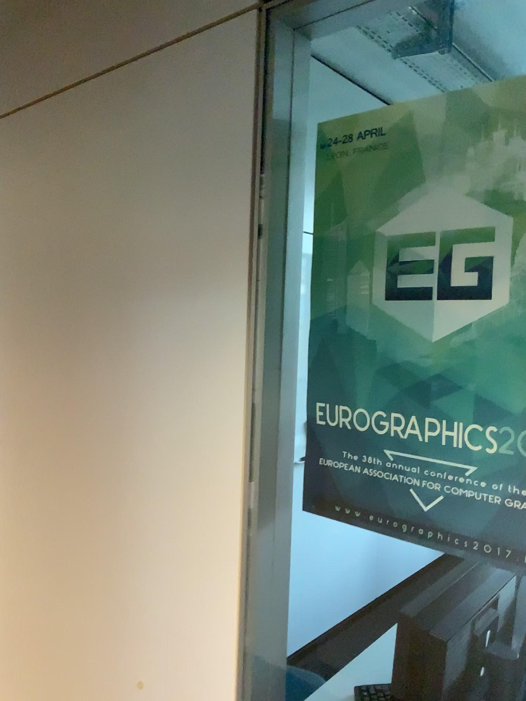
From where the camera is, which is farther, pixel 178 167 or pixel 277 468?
pixel 178 167

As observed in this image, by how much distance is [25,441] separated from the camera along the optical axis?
4.26ft

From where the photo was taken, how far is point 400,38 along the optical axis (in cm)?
256

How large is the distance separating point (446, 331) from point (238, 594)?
49 centimetres

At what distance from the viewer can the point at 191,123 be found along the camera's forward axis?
3.09ft

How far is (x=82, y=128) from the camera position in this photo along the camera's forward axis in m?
1.14

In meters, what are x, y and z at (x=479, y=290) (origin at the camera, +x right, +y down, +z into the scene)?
(0.28, -0.07, 0.75)

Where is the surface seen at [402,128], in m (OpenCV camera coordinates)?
(0.20, -0.30, 0.81)

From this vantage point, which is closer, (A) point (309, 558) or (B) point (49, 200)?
(B) point (49, 200)

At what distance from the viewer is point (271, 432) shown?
0.88 m

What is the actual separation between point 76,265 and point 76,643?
75 cm

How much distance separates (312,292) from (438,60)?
7.41 feet

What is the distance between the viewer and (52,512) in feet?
4.02

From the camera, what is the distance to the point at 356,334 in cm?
86

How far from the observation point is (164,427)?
0.99m

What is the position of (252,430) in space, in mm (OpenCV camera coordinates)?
(-15, 130, 869)

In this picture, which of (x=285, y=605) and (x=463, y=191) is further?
(x=285, y=605)

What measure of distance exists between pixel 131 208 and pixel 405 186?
49 centimetres

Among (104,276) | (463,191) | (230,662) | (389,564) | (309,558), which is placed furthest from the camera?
(309,558)

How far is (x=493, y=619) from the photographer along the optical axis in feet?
3.89

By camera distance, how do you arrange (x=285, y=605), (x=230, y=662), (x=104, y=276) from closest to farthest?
1. (x=230, y=662)
2. (x=285, y=605)
3. (x=104, y=276)

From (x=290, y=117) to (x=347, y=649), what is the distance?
2.00 metres

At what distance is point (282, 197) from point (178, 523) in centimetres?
55
